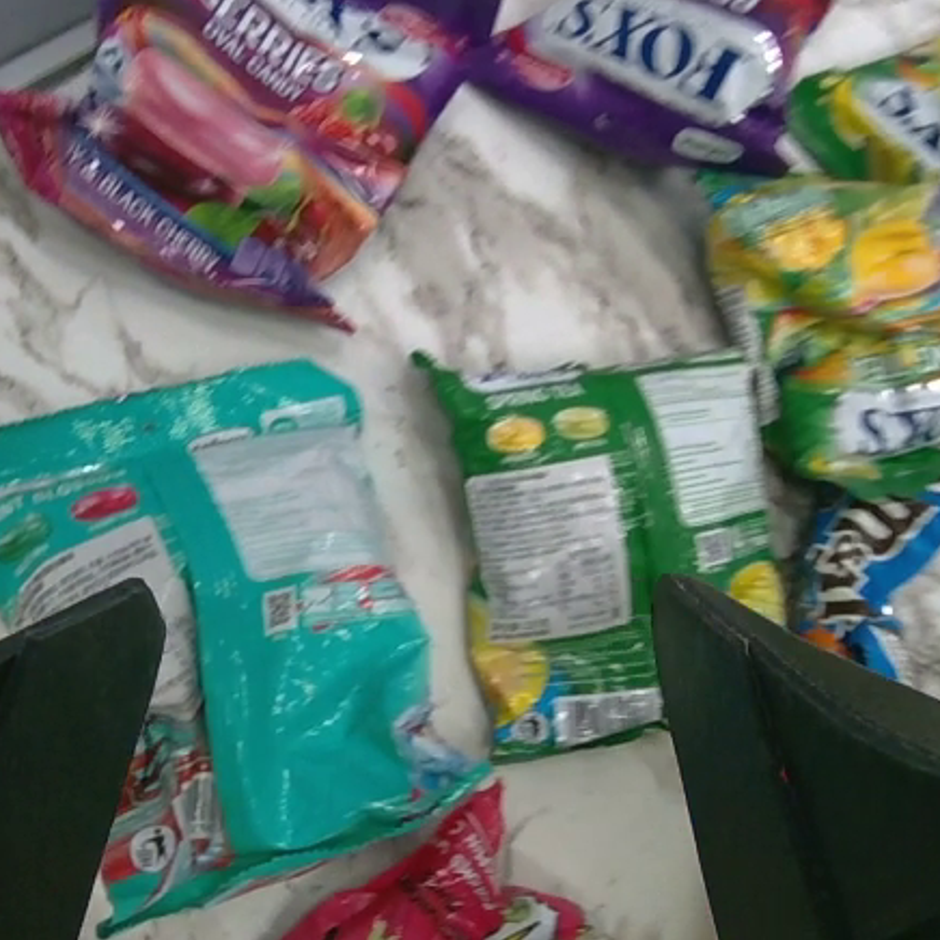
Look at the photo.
claw tip to the green-yellow packet at [869, 328] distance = 0.261 metres
distance camera to the teal crinkly packet at [266, 609] = 0.238 metres
the green printed packet at [600, 533] left/right of gripper = Right
measured fingertip distance to the small red packet at [417, 932] = 0.149 metres
